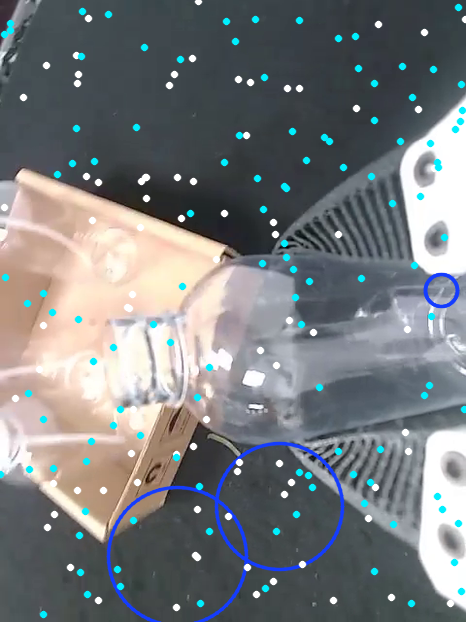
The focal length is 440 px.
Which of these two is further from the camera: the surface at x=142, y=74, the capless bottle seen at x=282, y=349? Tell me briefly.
The surface at x=142, y=74, I'd say.
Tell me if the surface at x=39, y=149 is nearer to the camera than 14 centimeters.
no
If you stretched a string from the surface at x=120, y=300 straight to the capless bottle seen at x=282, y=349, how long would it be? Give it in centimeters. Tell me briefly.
They're about 20.7 centimeters apart.
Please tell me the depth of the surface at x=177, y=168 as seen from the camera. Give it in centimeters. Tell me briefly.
I'd estimate 28.2 centimeters.
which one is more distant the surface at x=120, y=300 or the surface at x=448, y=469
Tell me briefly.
I'd go with the surface at x=120, y=300.
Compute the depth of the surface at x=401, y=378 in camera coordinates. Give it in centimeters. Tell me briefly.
10.6 centimeters or so.
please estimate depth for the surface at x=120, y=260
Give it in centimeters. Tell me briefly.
The surface at x=120, y=260 sits about 29.1 centimeters away.
